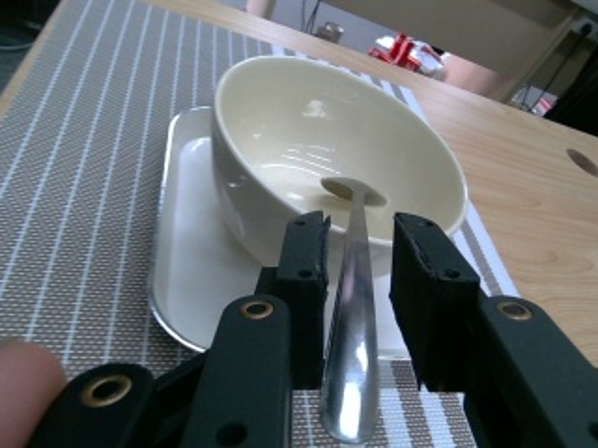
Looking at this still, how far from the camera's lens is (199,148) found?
0.781 ft

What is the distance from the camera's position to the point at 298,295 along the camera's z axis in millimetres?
78

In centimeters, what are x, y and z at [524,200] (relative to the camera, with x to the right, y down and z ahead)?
(20.1, -2.1, 34.9)

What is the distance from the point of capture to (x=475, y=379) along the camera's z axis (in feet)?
0.24

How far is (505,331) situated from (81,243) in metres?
0.17

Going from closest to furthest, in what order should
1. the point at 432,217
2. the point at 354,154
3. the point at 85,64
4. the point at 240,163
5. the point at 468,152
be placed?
the point at 240,163
the point at 432,217
the point at 354,154
the point at 85,64
the point at 468,152

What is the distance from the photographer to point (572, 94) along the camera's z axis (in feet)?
4.58

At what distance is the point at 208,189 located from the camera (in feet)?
0.73

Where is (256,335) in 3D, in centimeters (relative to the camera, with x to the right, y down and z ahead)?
(-0.7, 1.8, 6.6)

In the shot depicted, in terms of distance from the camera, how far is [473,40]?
5.407 ft

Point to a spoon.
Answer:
[350, 308]

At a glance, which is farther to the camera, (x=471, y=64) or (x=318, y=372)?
(x=471, y=64)

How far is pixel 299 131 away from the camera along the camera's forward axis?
0.22 meters

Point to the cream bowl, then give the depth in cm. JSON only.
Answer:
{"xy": [320, 159], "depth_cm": 23.3}

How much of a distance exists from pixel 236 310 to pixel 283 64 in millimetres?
159

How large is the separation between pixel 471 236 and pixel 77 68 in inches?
10.92

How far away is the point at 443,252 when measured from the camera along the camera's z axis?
8.5 centimetres

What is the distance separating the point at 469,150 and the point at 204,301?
29.8 cm

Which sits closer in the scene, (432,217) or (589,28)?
(432,217)
